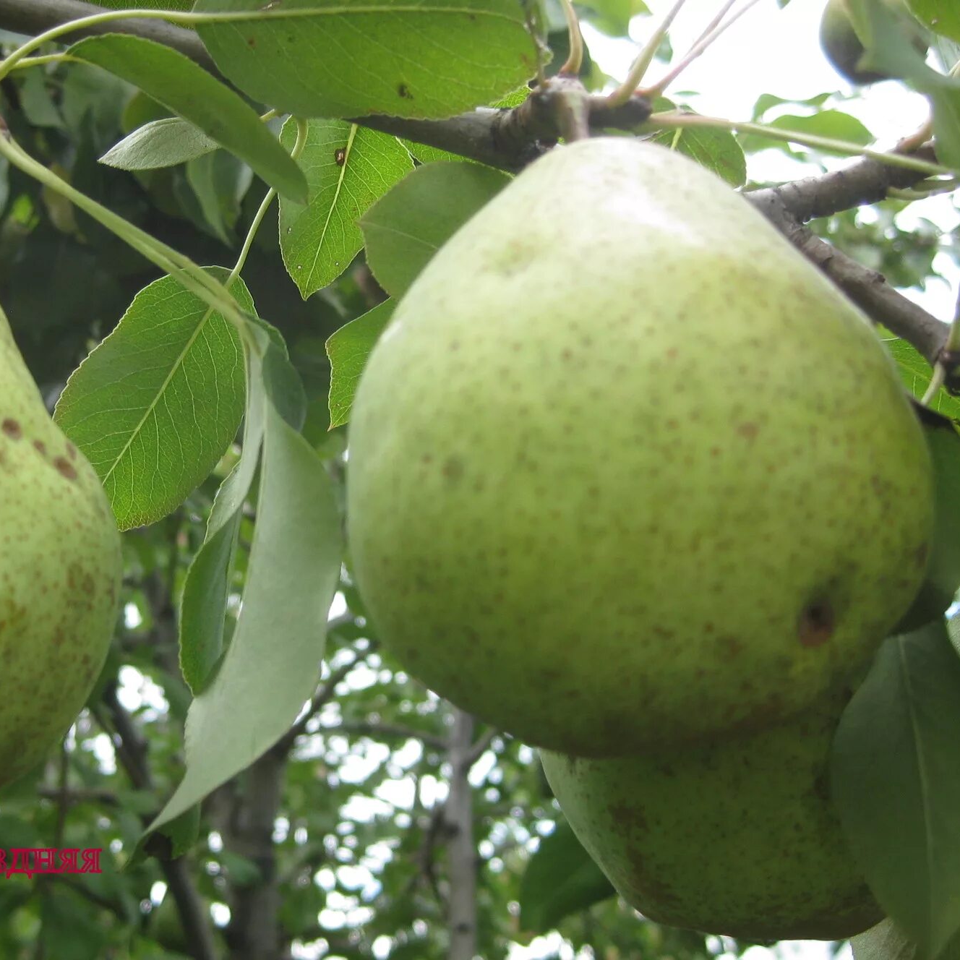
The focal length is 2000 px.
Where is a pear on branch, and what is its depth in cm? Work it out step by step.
Location: (632, 463)
Edges: (521, 173), (734, 734)
Span in the image = √((734 − 521)² + (734 − 173)²) = 600 px
Actual span ≈ 7.8 cm
Distance = focal length × actual span / span in the image = 2000 × 7.8 / 600 = 26.0 cm
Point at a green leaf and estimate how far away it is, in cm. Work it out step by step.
Location: (270, 621)
Edges: (174, 817), (314, 452)
Span in the image = √((314 − 174)² + (817 − 452)²) = 391 px
Actual span ≈ 5.7 cm
Distance = focal length × actual span / span in the image = 2000 × 5.7 / 391 = 29.2 cm
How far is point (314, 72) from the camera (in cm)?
32.8
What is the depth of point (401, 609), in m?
0.266
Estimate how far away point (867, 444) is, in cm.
26.0
